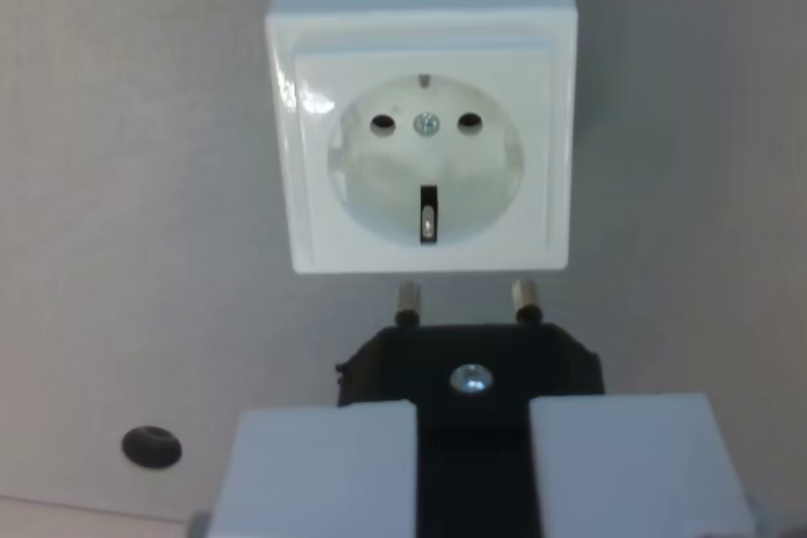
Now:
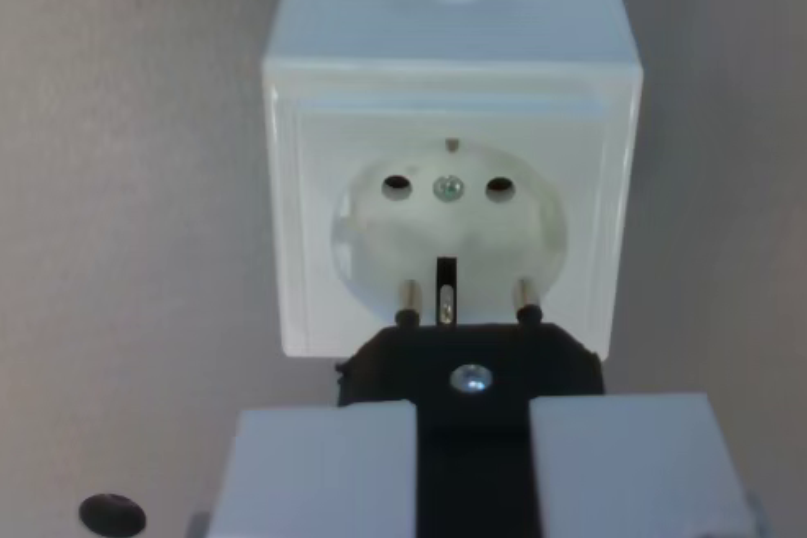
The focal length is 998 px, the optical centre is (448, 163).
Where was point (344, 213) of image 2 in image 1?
[337, 144]
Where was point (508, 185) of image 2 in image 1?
[477, 121]
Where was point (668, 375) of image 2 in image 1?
[635, 299]
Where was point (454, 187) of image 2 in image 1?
[431, 123]
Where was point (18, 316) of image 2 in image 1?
[65, 266]
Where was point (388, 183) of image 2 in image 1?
[376, 123]
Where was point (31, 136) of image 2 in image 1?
[73, 104]
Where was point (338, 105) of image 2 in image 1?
[328, 51]
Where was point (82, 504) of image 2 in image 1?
[124, 438]
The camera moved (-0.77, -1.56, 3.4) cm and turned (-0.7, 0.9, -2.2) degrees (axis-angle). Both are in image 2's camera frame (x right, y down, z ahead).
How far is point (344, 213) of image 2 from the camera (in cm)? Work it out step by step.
Same point in image 1: (337, 144)
Lens distortion: small
Corrected for the turn = (337, 144) rotated by (0.7, -0.9, 2.2) degrees = (322, 127)
Parallax in y = 127 - 213 = -86 px
Pixels from centre = 127 - 163 = -36 px
Depth = (focal length * move down - pixels from centre * move ahead) / parallax = (998 * (-1.56) - (-36) * 3.4) / (-86) = (-1556.88 - (-122.4)) / (-86) = -1434.48 / (-86) = 16.7 cm
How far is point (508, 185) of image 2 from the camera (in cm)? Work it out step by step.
Same point in image 1: (477, 121)
Lens distortion: small
Corrected for the turn = (477, 121) rotated by (0.7, -0.9, 2.2) degrees = (463, 110)
Parallax in y = 110 - 185 = -75 px
Pixels from centre = 110 - 163 = -53 px
Depth = (focal length * move down - pixels from centre * move ahead) / parallax = (998 * (-1.56) - (-53) * 3.4) / (-75) = (-1556.88 - (-180.2)) / (-75) = -1376.68 / (-75) = 18.4 cm
